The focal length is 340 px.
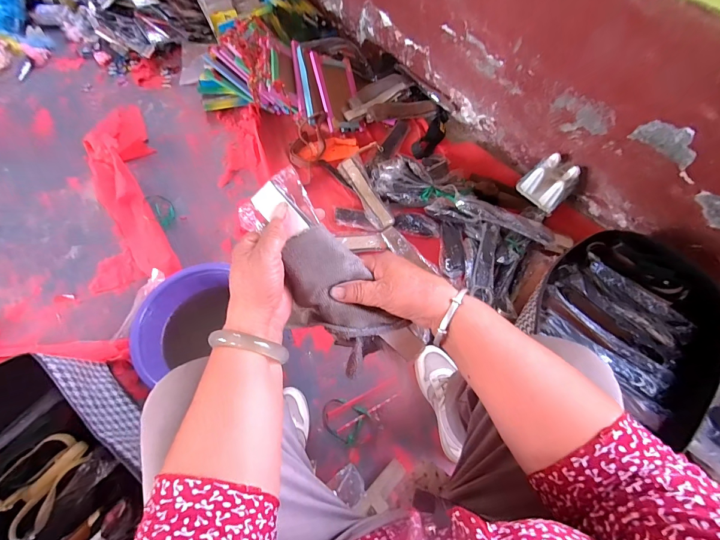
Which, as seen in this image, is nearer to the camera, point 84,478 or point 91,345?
point 84,478

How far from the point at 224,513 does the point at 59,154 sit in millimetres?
1296

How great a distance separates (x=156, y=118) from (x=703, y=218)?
1.56 meters

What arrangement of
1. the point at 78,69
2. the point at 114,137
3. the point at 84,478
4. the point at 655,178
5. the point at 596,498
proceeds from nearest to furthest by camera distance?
the point at 596,498, the point at 84,478, the point at 655,178, the point at 114,137, the point at 78,69

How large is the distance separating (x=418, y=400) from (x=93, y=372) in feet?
2.29

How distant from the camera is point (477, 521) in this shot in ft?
0.75

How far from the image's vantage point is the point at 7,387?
2.152ft

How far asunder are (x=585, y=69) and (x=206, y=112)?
109.3 centimetres

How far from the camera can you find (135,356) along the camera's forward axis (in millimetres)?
689

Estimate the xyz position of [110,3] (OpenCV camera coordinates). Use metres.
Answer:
(-0.833, -0.891, 1.139)

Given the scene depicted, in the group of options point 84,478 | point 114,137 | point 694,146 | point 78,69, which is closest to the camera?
point 84,478

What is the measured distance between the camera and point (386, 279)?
334 millimetres

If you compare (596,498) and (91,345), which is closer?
(596,498)

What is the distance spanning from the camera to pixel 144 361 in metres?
0.69

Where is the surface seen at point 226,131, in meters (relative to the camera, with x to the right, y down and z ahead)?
(-0.431, -0.449, 1.104)

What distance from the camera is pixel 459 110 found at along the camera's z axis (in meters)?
1.15

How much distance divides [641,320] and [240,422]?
877mm

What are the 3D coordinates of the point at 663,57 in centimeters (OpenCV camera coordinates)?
(62.4, -43.7, 70.2)

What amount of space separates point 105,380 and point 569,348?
2.811 feet

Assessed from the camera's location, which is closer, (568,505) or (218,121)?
(568,505)

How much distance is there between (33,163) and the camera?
40.97 inches

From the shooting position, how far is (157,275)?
81.7 cm

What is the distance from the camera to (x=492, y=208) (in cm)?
90.8
